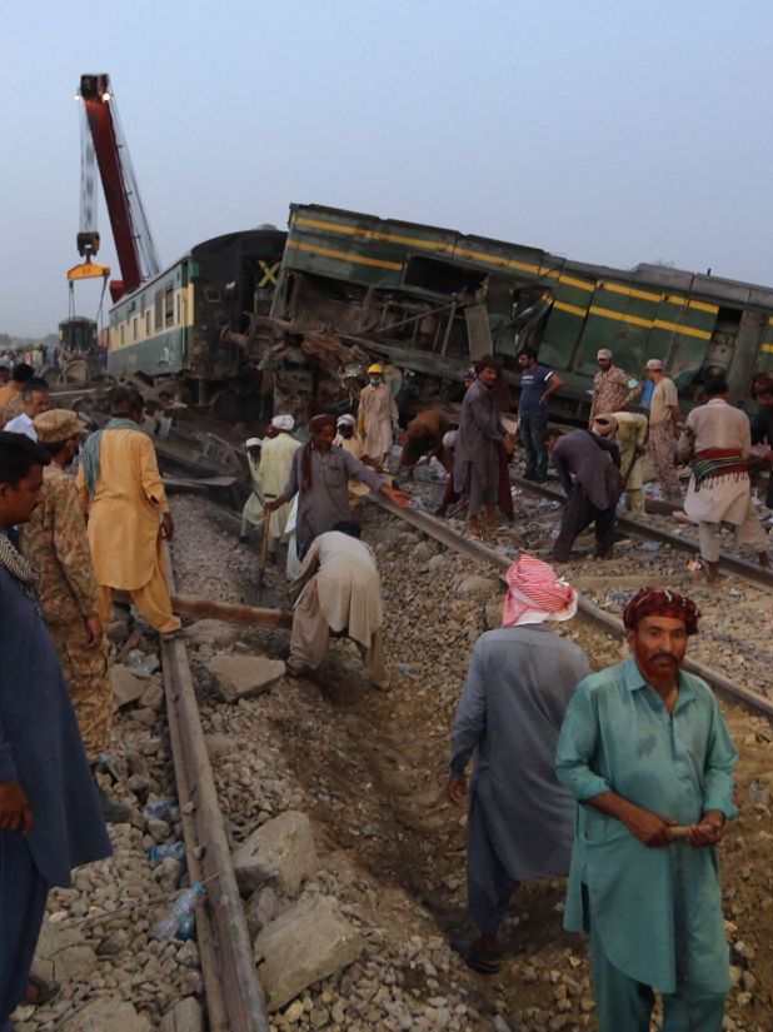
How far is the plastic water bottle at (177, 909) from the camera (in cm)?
347.3
